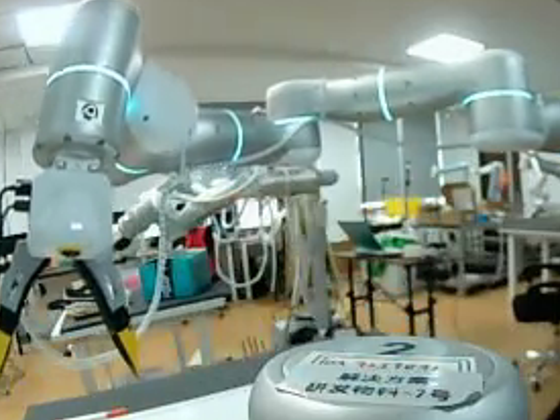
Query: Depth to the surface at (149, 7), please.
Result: 2.9 metres
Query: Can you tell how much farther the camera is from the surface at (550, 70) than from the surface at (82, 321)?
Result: 2.7 metres
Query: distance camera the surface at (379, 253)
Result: 2.4 metres
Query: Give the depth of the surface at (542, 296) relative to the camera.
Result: 1.9 metres
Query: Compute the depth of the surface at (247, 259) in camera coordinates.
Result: 4.8 metres
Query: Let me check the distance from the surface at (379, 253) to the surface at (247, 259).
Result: 2.6 metres
